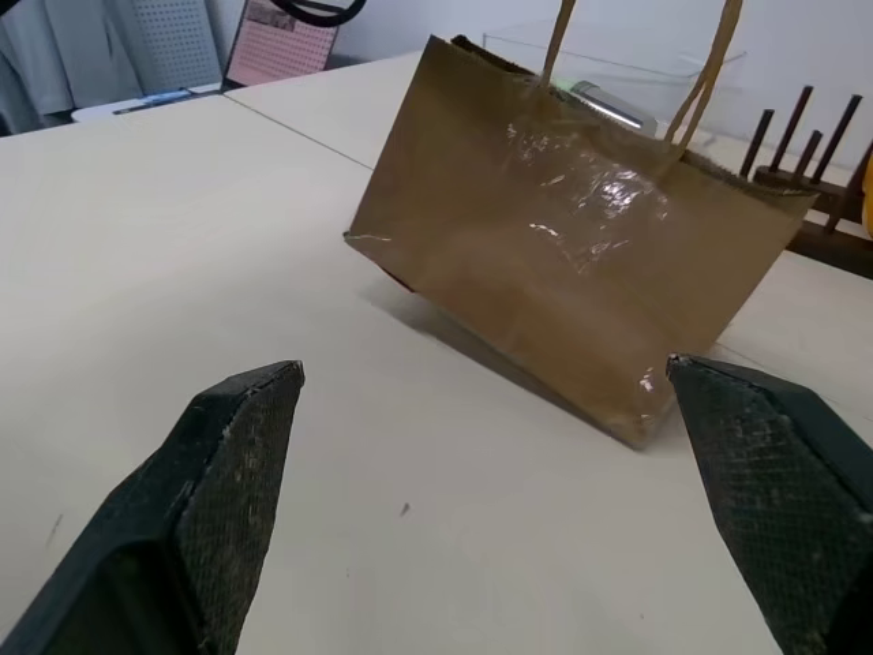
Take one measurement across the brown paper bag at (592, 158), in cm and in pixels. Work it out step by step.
Actual span ~ 19.6 cm
Opposite edges: (429, 41), (761, 279)
Apparent span = sqrt((761 - 429)**2 + (279 - 41)**2) = 408 px
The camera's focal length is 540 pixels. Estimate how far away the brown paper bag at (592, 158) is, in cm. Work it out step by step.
Distance from the camera = focal length * actual span / apparent span = 540 * 19.6 / 408 = 25.9 cm
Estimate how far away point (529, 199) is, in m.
0.266
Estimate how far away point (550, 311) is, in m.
0.266
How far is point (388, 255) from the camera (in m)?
0.300
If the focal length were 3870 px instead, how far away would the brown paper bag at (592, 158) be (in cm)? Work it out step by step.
Distance from the camera = focal length * actual span / apparent span = 3870 * 19.6 / 408 = 185.9 cm
